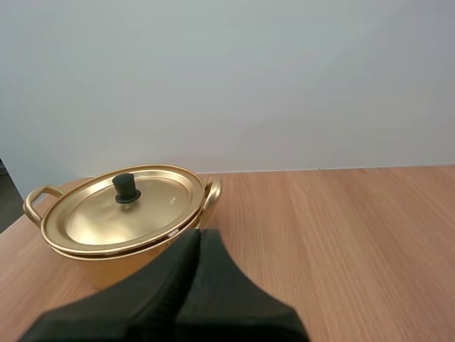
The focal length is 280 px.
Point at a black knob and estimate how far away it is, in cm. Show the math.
Location: (124, 182)
Edge pixels: (122, 173), (129, 202)
Span in the image = √((129 − 122)² + (202 − 173)²) = 30 px
Real span ≈ 3.0 cm
Distance from the camera = focal length × real span ÷ span in the image = 280 × 3.0 ÷ 30 = 28.0 cm
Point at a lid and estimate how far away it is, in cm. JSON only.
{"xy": [125, 209], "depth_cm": 26.6}
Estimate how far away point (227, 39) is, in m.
0.403
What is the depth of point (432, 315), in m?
0.240
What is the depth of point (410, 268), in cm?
28.7
